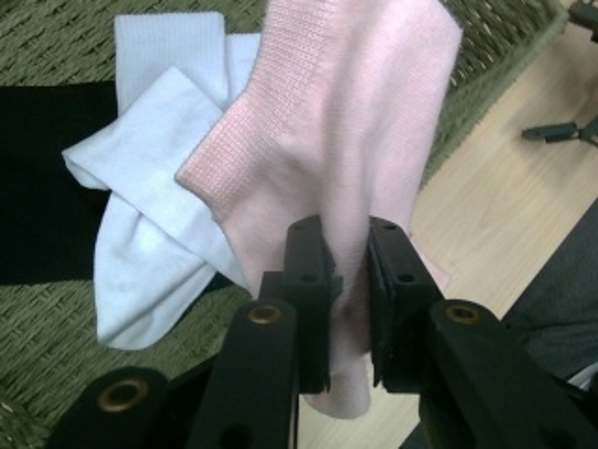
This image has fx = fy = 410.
Measured from the camera, is the spot at pixel (210, 94) farther than the spot at pixel (591, 115)? Answer yes or no. Answer: no
Given 0.15 m, is the white sock near (156, 188) nearer the camera than that? Answer yes or no. Answer: no
From the camera's viewpoint, is the spot at pixel (83, 229) closer in than the spot at pixel (355, 375)? Answer yes or no. Answer: no
What distance is the spot at pixel (4, 376) from the camera at, in m? Answer: approx. 0.243 m
The spot at pixel (199, 236) — depth, in m? Answer: approx. 0.253 m
how far away is the spot at pixel (32, 188) from the camera in this shot
(Unit: m) Answer: approx. 0.231 m
